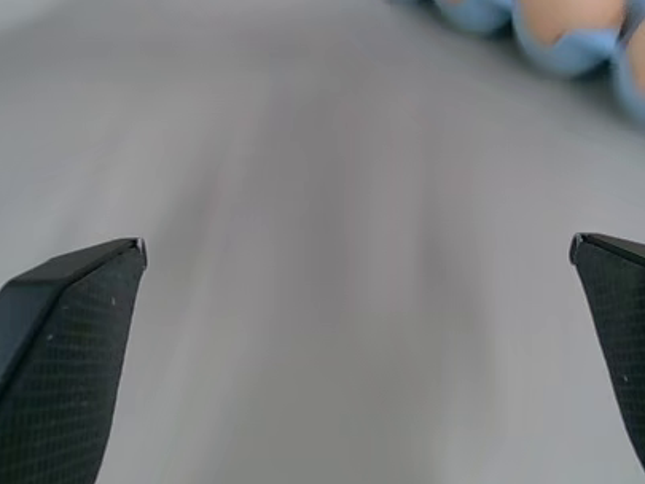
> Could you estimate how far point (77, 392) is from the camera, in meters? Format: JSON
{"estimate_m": 0.076}
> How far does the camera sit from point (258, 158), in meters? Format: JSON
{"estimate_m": 0.229}
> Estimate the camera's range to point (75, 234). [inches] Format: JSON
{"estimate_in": 8.1}
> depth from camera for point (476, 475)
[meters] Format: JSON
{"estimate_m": 0.152}
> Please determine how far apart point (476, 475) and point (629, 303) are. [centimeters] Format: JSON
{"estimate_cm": 8.2}
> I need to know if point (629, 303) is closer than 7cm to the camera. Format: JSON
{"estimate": false}
